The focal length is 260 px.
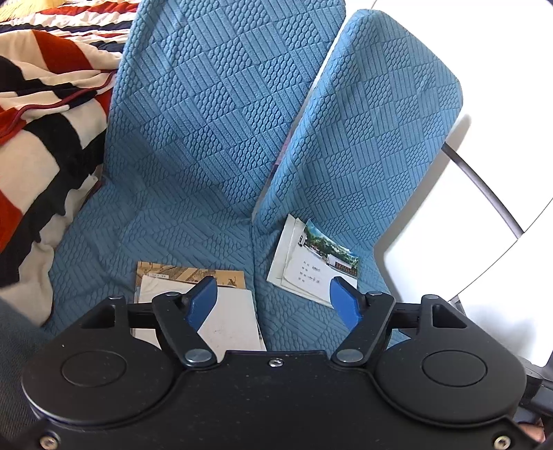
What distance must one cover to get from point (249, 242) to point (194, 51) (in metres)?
0.392

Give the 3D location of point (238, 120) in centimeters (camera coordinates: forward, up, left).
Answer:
(45.5, 18.1, 6.7)

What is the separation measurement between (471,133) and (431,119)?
7.22 inches

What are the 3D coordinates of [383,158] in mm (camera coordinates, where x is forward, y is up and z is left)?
(525, 131, -238)

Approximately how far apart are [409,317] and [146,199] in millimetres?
516

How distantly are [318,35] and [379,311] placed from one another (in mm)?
453

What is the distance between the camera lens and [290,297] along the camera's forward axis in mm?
479

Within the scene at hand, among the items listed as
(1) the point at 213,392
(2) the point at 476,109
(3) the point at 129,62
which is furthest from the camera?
(2) the point at 476,109

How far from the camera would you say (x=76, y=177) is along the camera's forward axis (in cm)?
36.4

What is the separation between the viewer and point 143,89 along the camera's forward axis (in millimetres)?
387

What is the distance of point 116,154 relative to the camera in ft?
1.458

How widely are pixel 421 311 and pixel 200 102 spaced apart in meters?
0.463

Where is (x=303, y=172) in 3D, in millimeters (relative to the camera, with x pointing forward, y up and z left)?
(513, 92, -58)

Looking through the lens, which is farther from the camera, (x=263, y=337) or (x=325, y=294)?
(x=325, y=294)

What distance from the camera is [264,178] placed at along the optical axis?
20.71 inches

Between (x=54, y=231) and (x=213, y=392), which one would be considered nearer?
(x=213, y=392)

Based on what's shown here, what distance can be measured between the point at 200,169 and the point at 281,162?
16.6 centimetres

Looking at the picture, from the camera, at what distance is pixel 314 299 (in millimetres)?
495

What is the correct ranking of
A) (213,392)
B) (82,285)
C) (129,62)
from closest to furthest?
(213,392) → (82,285) → (129,62)

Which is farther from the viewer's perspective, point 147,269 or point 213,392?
point 147,269

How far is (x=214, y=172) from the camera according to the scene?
517 millimetres

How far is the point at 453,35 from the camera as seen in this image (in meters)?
0.545

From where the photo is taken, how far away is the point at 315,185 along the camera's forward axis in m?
0.545
